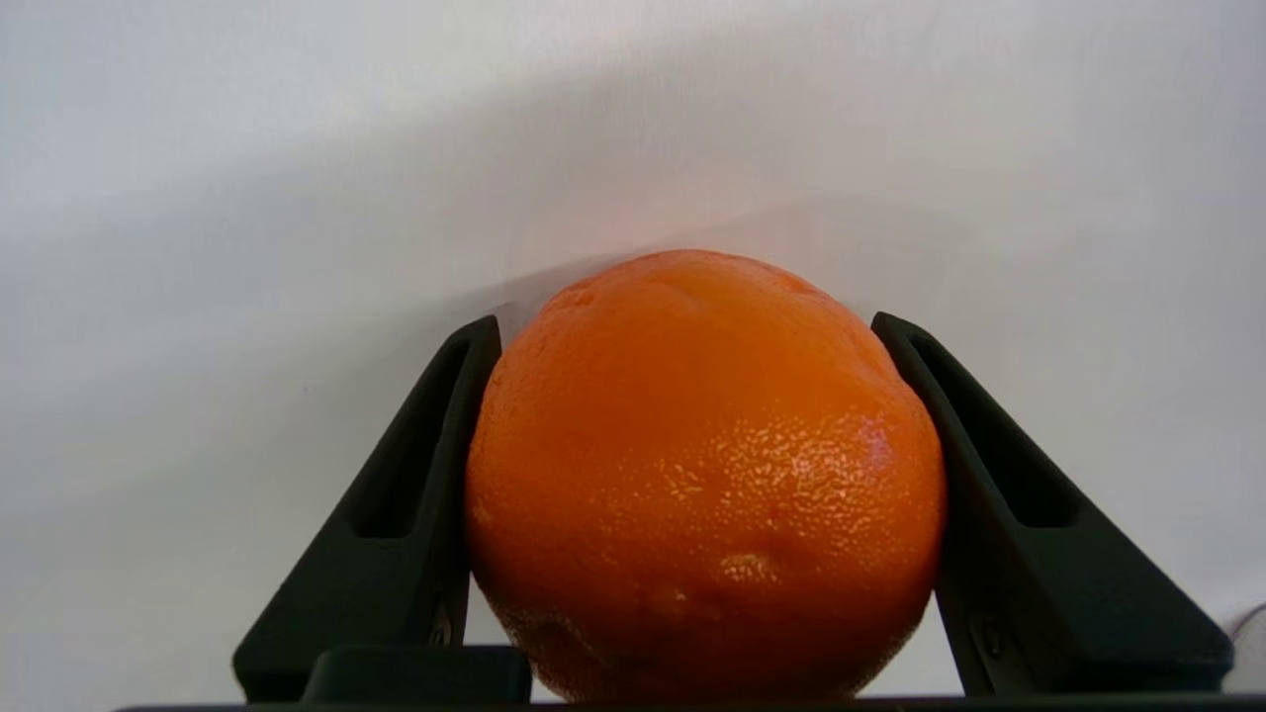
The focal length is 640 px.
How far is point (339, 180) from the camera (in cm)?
12.1
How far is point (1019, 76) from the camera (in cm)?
12.9
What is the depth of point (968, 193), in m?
0.14
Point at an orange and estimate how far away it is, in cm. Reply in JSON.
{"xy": [705, 476], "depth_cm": 6.9}
